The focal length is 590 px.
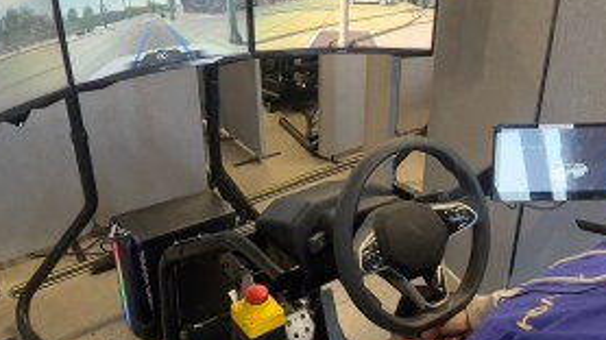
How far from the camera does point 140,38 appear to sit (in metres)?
2.03

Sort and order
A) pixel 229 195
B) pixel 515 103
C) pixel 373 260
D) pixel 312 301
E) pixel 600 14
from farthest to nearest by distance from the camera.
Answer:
pixel 229 195, pixel 515 103, pixel 600 14, pixel 312 301, pixel 373 260

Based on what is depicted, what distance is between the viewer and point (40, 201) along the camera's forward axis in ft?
8.32

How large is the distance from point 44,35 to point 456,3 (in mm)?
1376

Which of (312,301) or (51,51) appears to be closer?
(312,301)

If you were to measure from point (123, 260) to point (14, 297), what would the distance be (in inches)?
41.6

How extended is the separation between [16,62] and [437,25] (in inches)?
54.9

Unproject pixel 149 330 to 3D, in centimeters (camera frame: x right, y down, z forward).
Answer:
(-47, 49, 177)

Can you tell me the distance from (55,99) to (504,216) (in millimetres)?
1532

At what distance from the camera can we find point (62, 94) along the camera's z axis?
6.02ft

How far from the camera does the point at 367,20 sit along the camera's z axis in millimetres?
2159

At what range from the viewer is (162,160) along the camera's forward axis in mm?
2810

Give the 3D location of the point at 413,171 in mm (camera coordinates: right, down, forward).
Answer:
(583, 9, 3165)

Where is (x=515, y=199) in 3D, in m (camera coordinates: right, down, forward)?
(0.43, 0.06, 1.20)

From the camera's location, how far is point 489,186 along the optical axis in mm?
1453

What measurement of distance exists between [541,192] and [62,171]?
2055mm

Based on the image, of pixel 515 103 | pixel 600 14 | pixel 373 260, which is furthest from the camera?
pixel 515 103

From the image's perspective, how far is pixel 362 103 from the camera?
343cm

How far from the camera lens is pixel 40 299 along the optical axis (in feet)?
7.72

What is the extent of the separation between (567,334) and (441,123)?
1.65 metres

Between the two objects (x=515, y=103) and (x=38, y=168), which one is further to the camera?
(x=38, y=168)

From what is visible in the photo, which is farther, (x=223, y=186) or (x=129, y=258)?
(x=223, y=186)

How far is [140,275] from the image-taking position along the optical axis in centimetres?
163
